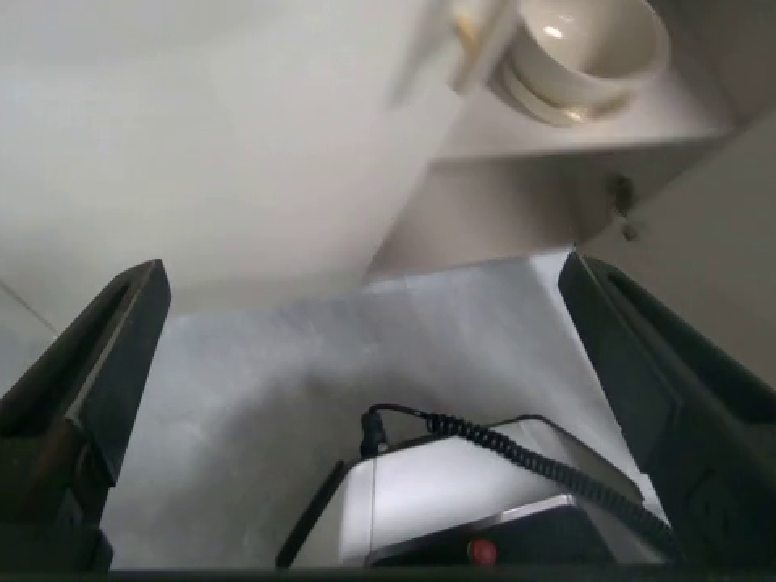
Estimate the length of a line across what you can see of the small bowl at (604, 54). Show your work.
Real span ≈ 13.5 cm
Endpoints: (510, 54), (670, 54)
Apparent span = 670 - 510 = 160 px
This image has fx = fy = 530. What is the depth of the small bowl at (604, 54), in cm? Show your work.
Distance = focal length · real span / apparent span = 530 · 13.5 / 160 = 44.7 cm
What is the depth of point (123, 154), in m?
0.276
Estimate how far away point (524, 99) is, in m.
0.463
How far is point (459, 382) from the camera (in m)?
0.802
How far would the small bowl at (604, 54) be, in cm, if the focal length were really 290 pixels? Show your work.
Distance = focal length · real span / apparent span = 290 · 13.5 / 160 = 24.5 cm
